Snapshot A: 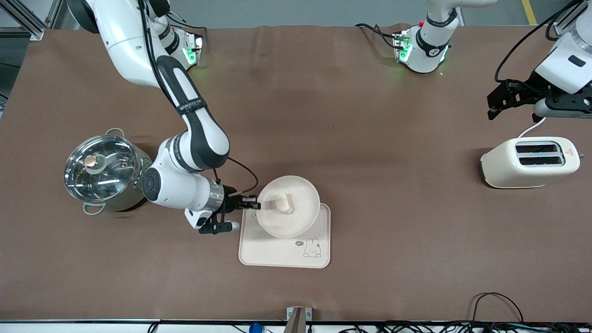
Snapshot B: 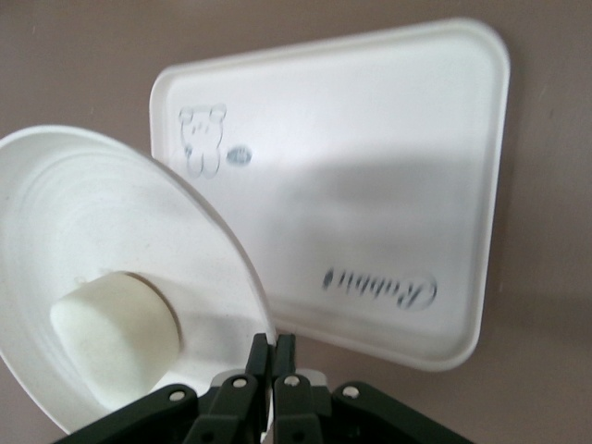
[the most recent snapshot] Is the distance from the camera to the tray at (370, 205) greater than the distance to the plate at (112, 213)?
yes
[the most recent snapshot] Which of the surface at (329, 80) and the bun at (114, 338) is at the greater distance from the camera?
surface at (329, 80)
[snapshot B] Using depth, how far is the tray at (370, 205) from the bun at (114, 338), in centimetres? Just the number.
17.8
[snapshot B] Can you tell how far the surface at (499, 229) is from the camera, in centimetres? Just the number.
22.1
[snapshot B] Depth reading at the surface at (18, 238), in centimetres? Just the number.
19.3
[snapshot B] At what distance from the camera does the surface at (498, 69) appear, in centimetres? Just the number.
20.5
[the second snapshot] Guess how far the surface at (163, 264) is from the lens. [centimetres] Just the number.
17.1
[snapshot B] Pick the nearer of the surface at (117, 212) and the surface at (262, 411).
surface at (262, 411)
